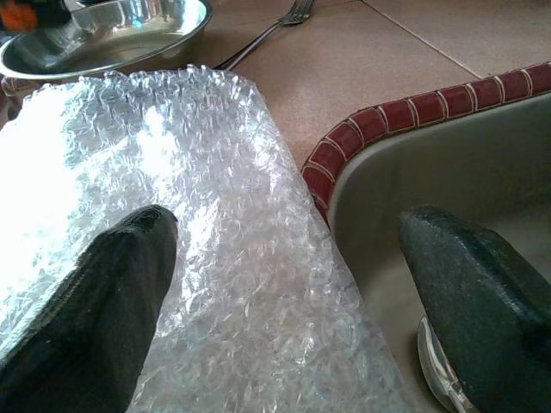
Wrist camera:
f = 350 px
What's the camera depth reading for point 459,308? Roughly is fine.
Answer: 7 cm
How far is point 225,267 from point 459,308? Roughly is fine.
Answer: 7 cm
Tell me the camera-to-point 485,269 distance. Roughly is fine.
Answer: 6 cm
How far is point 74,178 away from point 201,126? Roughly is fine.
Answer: 6 cm
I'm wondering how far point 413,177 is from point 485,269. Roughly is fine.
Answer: 18 cm
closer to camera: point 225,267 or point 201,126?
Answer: Point 225,267
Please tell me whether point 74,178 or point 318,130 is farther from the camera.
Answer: Point 318,130
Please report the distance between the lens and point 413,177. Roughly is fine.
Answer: 23 cm
